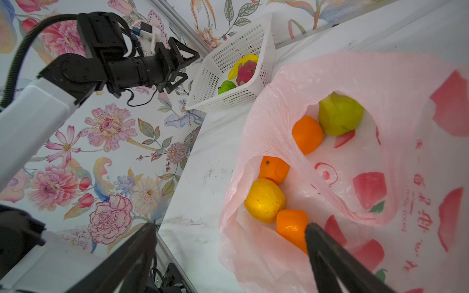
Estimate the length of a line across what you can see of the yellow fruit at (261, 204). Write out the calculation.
Real span ≈ 7.3 cm
Endpoints: (253, 216), (276, 185)
Span in the image = √((276 - 253)² + (216 - 185)²) = 39 px
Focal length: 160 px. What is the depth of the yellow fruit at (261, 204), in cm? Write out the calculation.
Depth = focal length × real span / span in the image = 160 × 7.3 / 39 = 29.9 cm
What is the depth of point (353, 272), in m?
0.060
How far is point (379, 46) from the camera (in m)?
0.334
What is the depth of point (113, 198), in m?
0.585
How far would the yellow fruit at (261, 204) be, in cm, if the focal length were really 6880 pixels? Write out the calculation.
Depth = focal length × real span / span in the image = 6880 × 7.3 / 39 = 1287.8 cm
